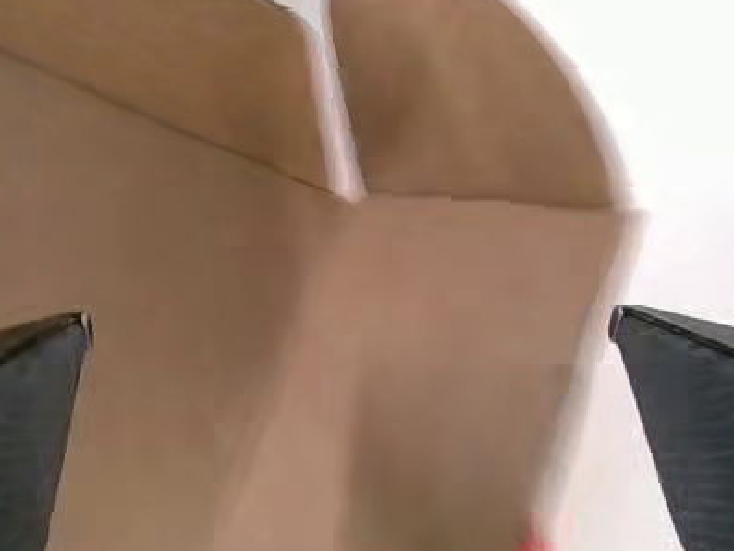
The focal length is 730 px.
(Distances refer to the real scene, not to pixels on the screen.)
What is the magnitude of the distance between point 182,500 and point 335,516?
0.029m

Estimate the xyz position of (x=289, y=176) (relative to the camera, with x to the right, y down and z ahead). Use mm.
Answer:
(-19, -24, 174)

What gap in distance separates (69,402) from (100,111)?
8.5cm

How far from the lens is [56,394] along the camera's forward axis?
0.088 metres

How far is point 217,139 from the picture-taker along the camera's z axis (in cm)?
17.1

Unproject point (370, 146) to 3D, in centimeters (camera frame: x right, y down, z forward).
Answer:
(0.1, -3.0, 17.3)

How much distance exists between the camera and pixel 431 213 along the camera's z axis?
0.542 ft

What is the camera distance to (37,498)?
80mm

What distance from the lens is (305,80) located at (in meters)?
0.154

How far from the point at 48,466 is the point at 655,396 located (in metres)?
0.076

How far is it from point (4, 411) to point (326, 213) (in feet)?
0.362

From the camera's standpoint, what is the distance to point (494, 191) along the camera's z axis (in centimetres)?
15.8

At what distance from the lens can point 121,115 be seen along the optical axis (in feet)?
0.526

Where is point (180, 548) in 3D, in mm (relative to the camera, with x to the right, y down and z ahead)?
(-34, 49, 129)

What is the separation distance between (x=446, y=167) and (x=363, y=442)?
0.063 m

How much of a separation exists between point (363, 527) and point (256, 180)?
0.085 m

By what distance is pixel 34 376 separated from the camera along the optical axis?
80 mm

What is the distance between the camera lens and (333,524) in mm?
133
